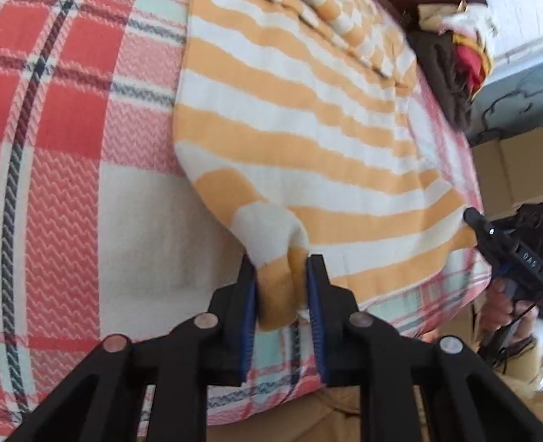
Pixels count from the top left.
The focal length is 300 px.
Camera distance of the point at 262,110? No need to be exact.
It's about 19 centimeters away.

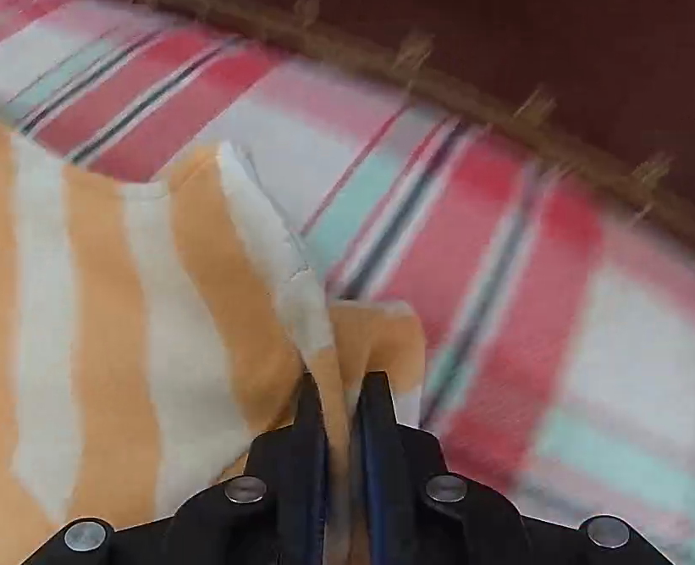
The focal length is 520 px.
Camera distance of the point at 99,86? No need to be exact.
It's about 29 centimeters away.

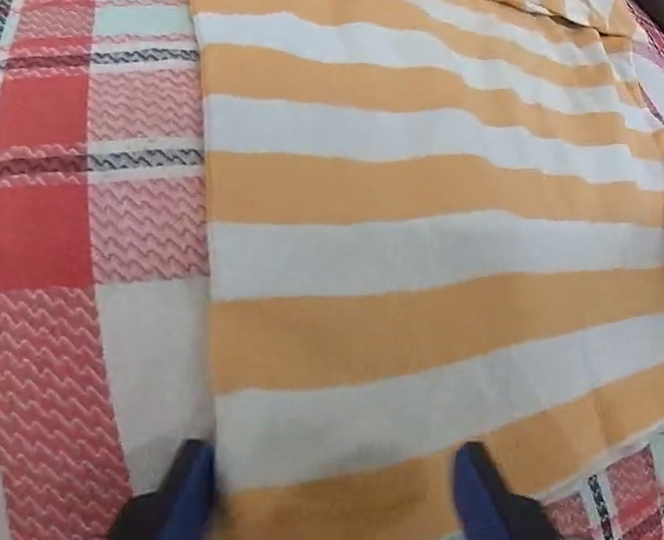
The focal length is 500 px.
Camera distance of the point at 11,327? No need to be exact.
It's about 11 centimeters away.

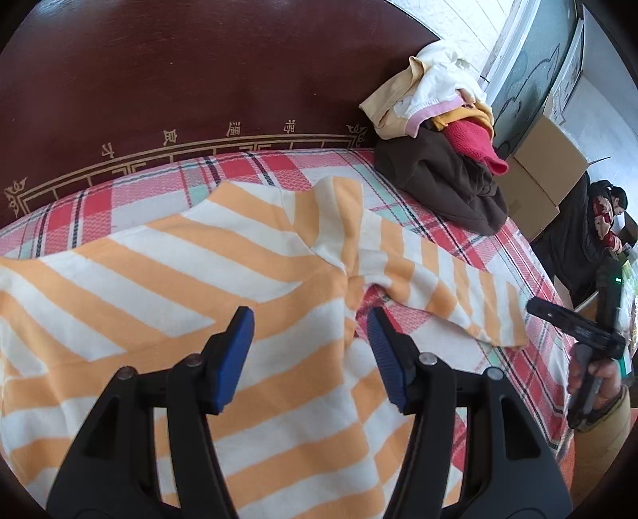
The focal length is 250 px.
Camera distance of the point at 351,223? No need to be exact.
It's about 19 centimeters away.

